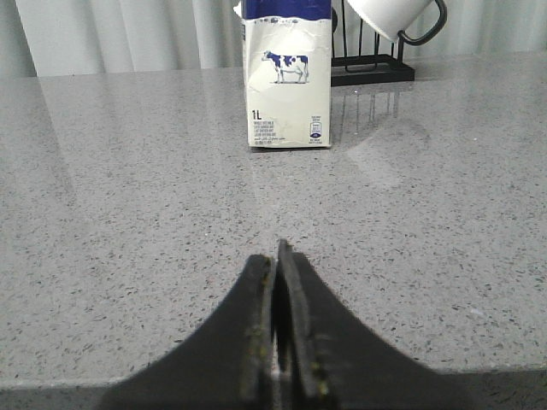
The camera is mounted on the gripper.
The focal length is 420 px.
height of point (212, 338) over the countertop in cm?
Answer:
About 9.3 cm.
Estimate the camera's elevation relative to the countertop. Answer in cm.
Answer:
About 14.9 cm.
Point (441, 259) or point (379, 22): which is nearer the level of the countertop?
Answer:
Point (441, 259).
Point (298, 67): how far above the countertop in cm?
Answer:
About 7.6 cm.
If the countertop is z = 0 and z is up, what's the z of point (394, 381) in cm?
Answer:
About 9.4 cm.
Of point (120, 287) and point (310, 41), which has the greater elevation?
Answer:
Point (310, 41).
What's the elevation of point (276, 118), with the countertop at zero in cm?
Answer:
About 3.2 cm.
